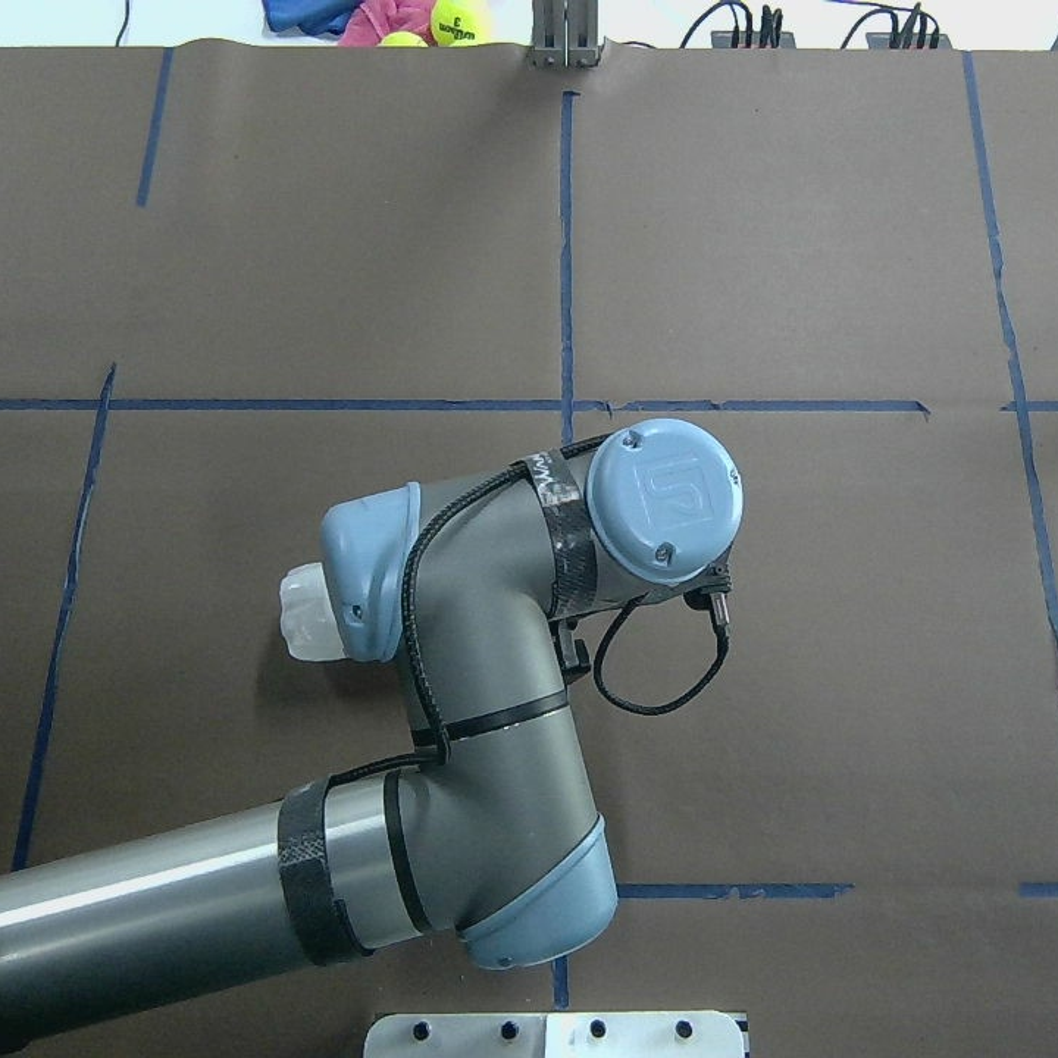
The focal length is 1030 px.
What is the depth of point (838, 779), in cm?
78.8
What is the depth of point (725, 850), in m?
0.765
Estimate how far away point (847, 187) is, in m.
0.982
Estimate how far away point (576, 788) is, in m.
0.464
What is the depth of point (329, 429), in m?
0.891
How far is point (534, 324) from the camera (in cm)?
92.9
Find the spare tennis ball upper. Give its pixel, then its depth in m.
(453, 22), 1.124 m
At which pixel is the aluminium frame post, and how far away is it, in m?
(563, 33), 0.990 m
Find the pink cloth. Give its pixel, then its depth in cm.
(373, 19), 115.9 cm
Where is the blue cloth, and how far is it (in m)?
(325, 18), 1.171 m
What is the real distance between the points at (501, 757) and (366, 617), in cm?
8.5
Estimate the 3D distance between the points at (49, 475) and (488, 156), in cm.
49.2
